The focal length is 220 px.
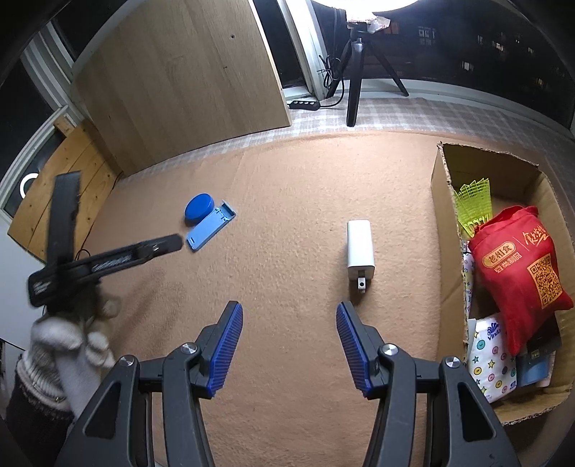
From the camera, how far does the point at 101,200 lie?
20.24 inches

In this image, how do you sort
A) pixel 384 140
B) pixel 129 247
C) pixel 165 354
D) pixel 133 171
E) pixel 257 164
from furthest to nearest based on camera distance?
pixel 133 171
pixel 257 164
pixel 384 140
pixel 165 354
pixel 129 247

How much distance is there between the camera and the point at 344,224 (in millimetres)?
238

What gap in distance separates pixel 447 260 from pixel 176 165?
52.0 centimetres

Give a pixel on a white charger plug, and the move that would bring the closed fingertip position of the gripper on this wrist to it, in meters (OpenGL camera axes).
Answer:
(359, 248), offset (0.060, 0.038, -0.053)

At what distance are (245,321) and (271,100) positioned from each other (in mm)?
357

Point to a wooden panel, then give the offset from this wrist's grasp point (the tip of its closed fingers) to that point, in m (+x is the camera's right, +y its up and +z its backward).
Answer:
[187, 79], offset (-0.195, 0.367, -0.176)

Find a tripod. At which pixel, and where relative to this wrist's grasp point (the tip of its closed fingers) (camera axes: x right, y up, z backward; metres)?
(354,72), offset (0.107, 0.325, -0.135)

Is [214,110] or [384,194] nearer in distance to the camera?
[384,194]

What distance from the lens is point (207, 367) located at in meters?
0.069

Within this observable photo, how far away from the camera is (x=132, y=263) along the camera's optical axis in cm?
14.4

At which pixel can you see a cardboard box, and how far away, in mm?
[444,201], 167 mm

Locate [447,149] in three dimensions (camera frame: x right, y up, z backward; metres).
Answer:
(0.169, 0.107, -0.173)

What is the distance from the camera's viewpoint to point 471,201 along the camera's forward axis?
0.504 feet

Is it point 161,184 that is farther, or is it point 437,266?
point 161,184

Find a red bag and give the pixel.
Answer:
[521, 273]

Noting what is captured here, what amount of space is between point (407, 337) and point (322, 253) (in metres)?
0.120

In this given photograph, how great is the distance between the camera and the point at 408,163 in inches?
9.85

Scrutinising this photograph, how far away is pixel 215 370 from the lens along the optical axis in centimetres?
7.1

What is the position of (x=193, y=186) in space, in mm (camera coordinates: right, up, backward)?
(-170, 114, -366)

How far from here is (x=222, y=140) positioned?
0.418 meters

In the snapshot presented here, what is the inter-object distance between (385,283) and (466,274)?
0.268 ft
